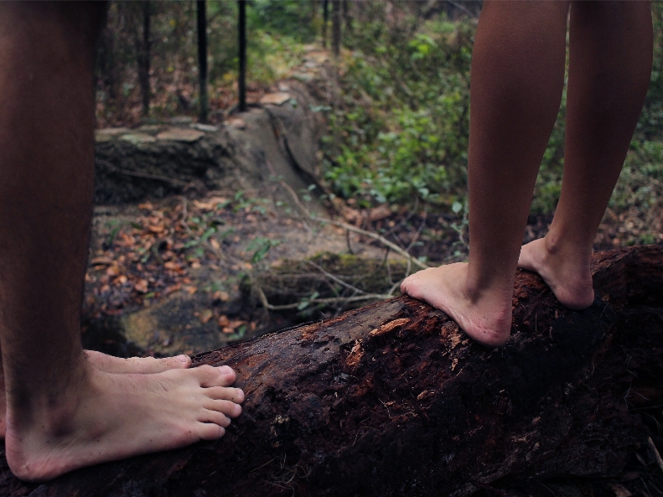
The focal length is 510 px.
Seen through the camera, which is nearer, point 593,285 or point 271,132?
point 593,285

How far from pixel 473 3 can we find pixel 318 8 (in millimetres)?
2769

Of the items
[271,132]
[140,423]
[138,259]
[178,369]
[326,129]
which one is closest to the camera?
[140,423]

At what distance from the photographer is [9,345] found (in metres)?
0.93

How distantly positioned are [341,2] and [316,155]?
355 cm

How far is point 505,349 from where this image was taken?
1.40 meters

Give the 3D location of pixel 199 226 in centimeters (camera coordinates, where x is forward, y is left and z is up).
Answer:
(375, 97, 16)

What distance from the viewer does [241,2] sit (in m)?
4.43

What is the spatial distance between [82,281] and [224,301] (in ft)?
8.01

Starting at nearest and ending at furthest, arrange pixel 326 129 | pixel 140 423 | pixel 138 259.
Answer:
pixel 140 423
pixel 138 259
pixel 326 129

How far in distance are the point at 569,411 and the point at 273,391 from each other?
2.75ft

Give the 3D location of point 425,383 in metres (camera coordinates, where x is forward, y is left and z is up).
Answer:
(1.31, -0.24, -0.34)

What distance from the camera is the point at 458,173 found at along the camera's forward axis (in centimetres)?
513

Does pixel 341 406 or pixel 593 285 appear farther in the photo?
pixel 593 285

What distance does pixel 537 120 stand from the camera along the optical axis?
115 cm

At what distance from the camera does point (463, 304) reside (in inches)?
55.6

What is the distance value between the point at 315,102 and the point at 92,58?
215 inches

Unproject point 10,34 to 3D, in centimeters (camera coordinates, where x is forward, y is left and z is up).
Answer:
(83, 53, 35)

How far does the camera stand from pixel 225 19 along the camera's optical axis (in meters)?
5.64

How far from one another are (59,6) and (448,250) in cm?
352

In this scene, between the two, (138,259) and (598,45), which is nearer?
(598,45)

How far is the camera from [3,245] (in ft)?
2.84

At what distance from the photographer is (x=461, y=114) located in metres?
5.53
